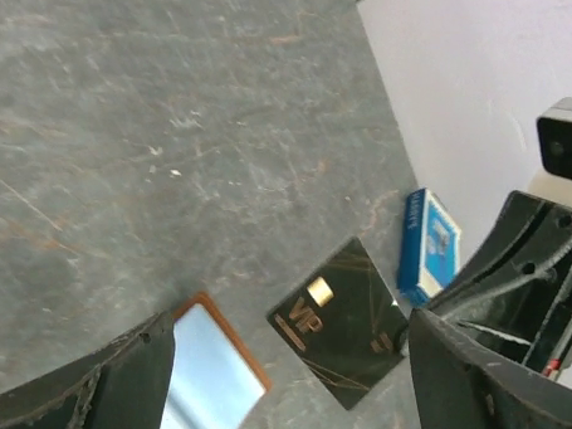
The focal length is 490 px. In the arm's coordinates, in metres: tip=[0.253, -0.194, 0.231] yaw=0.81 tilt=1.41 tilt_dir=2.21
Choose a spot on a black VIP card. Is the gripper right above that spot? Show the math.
Black VIP card: at (341, 321)
Where the gripper would land: (22, 415)
Error right in the image ≈ 0.066 m
Error up in the image ≈ 0.027 m
Image right, in the arm's axes = (cos(yaw), sin(yaw)) = (cos(0.81), sin(0.81)) = (0.689, 0.724)
Image up, in the arm's axes = (-sin(yaw), cos(yaw)) = (-0.724, 0.689)
Move = error right · image right + error up · image up = 0.066 · (0.689, 0.724) + 0.027 · (-0.724, 0.689) = (0.026, 0.066) m
Goal = tip + move = (0.253, -0.194) + (0.026, 0.066) = (0.279, -0.128) m
Distance to move = √(0.026² + 0.066²) = 0.071 m
Lined up (within 0.02 m)? 0.071 ≥ 0.02, so no
